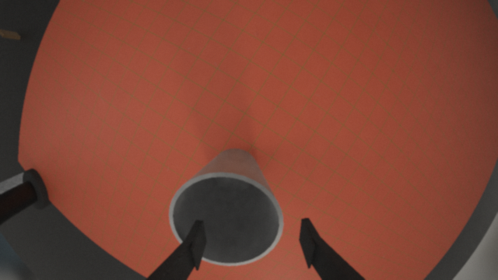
camera to the surface at (410, 82) distance pls
Use a full sentence.
Answer:
The image puts the surface at (410, 82) at a depth of 0.219 m.
Relative to the camera, is the surface at (369, 206) farther off than the cup at (229, 209)?
Answer:
yes
More than 0.51 m between the camera and the surface at (98, 194)?
Answer:
no
The surface at (115, 21) to the cup at (229, 209), how far? Use a full sentence.
Answer:
Measured in 3D, the distance from the surface at (115, 21) to the cup at (229, 209) is 0.289 m.
Estimate the camera's range to the surface at (441, 108). Use a full sentence.
Answer:
The distance between the lens and the surface at (441, 108) is 0.225 m.
Camera-to-surface at (376, 107) range? Use a full sentence.
Answer:
The depth at the surface at (376, 107) is 0.227 m.
